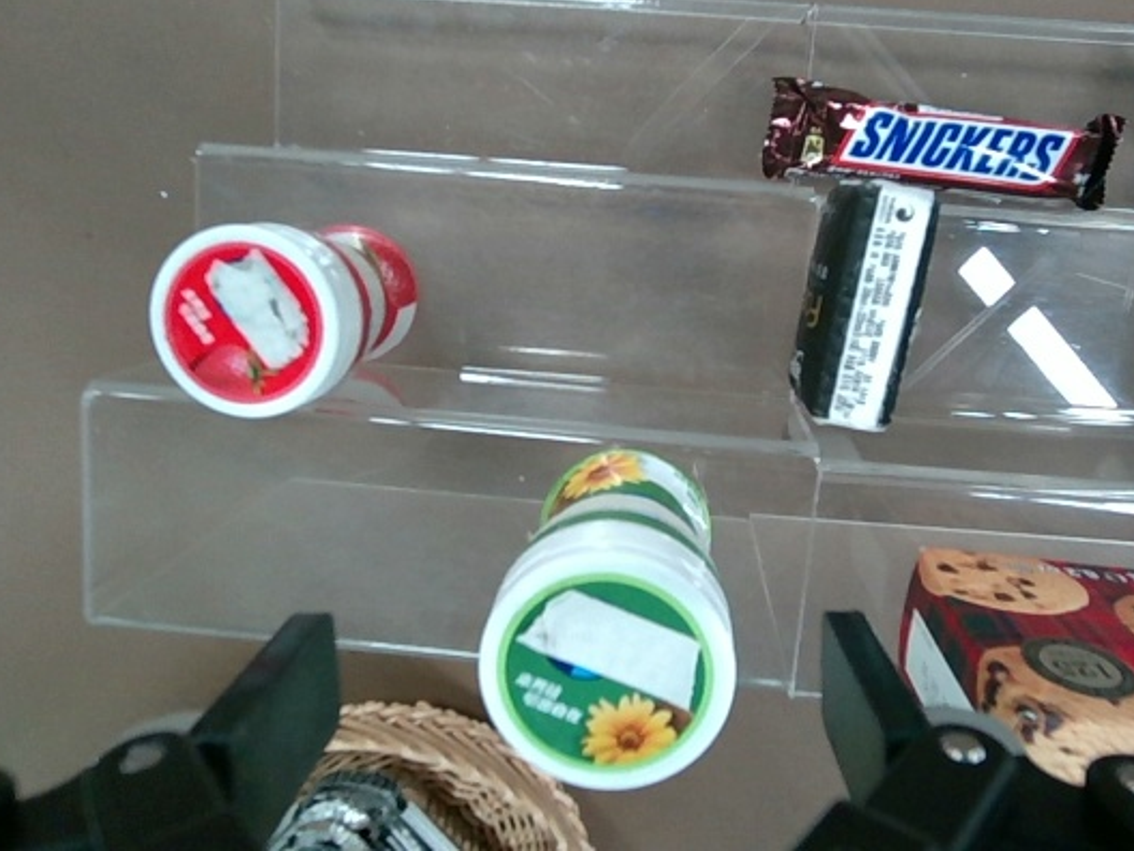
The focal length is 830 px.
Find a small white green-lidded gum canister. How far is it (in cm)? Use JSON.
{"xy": [608, 637], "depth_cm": 17.3}
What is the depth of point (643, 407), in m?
0.38
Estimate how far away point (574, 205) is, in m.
0.39
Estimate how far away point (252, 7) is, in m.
0.38
